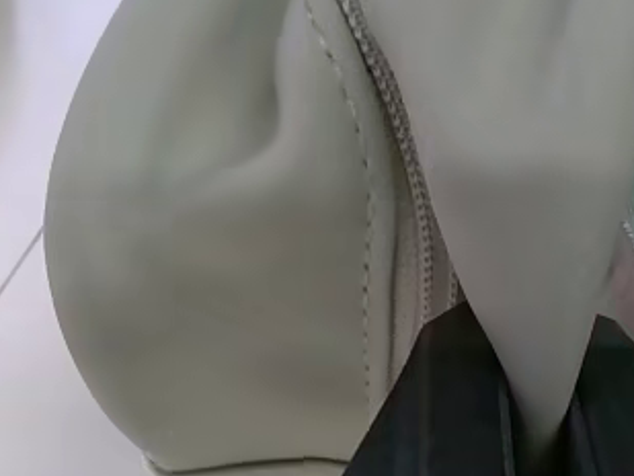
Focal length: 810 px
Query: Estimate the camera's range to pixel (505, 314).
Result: 7.1 cm
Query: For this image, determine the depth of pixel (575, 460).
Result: 6.3 cm
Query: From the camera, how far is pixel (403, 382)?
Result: 7.0 cm
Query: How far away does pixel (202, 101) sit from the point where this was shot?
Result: 11.7 cm
